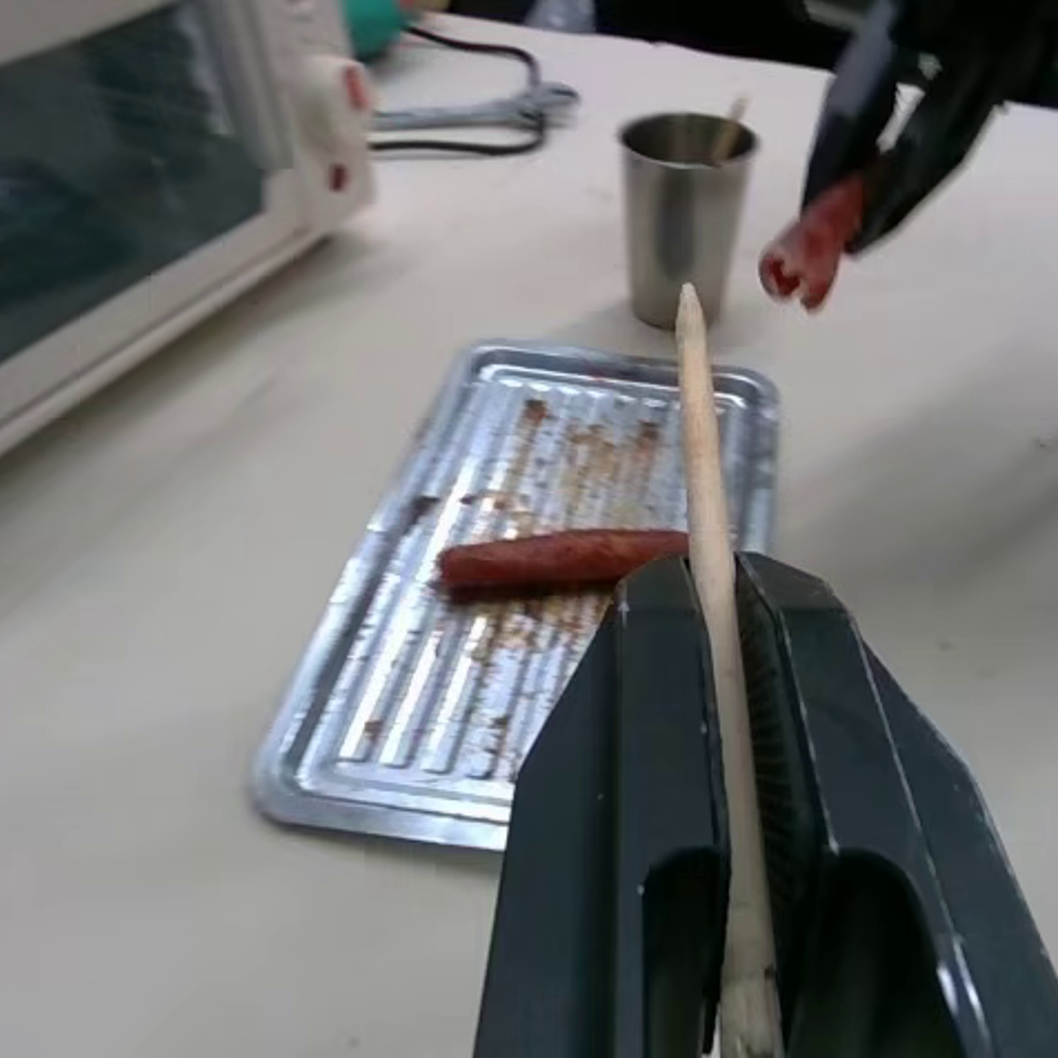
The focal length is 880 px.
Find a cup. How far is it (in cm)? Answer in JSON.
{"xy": [690, 212], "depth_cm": 37.0}
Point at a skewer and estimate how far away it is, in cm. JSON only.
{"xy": [703, 547], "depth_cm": 10.0}
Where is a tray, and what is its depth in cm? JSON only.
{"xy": [385, 723], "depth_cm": 25.3}
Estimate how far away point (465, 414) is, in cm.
36.3
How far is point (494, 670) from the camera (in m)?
0.268
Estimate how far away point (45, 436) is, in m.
0.353
